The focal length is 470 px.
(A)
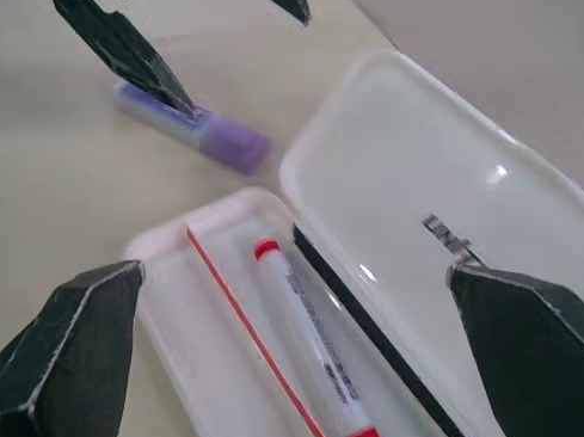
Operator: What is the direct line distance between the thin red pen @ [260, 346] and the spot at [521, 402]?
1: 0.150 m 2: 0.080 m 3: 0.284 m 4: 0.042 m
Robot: 1
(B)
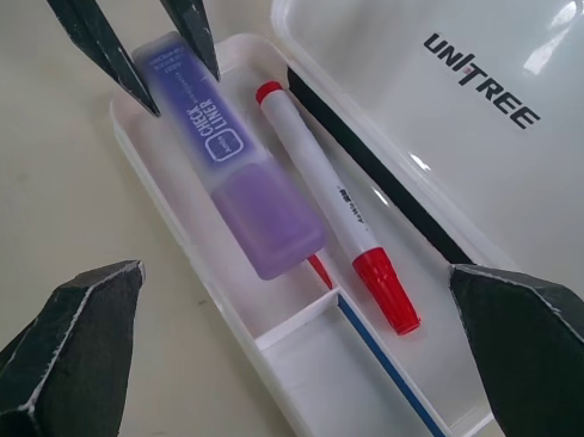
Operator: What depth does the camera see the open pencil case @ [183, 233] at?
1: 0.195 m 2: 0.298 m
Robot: 1
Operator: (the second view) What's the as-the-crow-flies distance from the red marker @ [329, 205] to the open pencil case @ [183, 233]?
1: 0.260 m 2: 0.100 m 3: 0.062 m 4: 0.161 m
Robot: 3
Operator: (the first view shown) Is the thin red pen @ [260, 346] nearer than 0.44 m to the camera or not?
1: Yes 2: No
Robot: 1
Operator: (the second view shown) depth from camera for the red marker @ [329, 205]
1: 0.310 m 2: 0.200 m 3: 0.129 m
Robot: 2
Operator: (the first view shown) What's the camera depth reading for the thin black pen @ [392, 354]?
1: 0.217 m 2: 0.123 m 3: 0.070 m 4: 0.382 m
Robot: 1
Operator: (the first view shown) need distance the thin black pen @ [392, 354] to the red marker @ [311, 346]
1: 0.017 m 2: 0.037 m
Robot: 2
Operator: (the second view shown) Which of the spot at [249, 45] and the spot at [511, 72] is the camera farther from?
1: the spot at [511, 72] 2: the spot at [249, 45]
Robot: 2
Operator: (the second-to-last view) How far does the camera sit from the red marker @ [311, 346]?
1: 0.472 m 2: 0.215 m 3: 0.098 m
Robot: 2
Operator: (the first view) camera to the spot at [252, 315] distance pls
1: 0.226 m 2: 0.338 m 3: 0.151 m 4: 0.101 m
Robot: 1
